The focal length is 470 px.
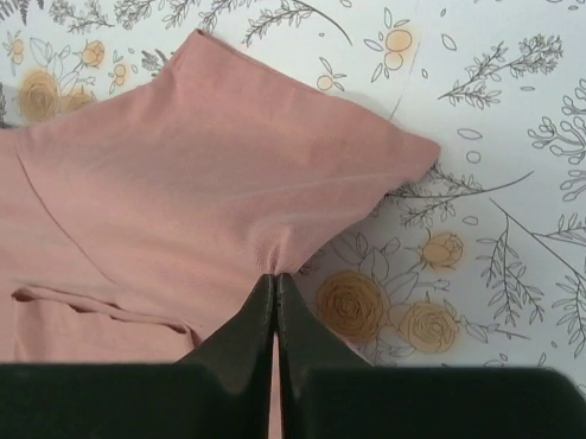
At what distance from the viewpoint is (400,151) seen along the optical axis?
23.1cm

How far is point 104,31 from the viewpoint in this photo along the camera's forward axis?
301mm

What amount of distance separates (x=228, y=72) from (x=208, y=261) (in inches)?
4.22

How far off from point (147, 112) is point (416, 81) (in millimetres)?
151

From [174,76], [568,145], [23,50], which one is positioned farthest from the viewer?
[23,50]

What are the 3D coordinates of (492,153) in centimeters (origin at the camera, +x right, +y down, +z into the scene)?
(9.4, -3.1, 22.2)

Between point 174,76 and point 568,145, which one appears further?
point 174,76

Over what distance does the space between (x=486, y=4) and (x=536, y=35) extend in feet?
0.089

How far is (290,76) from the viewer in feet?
0.840

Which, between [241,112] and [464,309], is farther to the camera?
[241,112]

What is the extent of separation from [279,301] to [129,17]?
252 millimetres

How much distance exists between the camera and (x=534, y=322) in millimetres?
219

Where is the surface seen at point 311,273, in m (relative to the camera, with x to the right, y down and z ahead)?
(0.010, 0.030, 0.258)

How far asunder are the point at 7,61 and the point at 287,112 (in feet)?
0.761

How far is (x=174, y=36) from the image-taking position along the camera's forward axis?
28.2cm

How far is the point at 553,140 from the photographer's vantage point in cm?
21.3

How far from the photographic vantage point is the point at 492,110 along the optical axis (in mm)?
221

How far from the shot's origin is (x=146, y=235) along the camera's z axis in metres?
0.246

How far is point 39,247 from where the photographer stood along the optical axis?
0.299 meters

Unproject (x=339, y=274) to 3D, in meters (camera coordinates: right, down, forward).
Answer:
(0.025, 0.030, 0.252)

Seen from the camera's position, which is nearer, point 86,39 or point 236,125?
point 236,125

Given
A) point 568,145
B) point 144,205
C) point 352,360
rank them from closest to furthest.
point 352,360, point 568,145, point 144,205

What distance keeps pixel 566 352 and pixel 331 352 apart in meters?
0.180
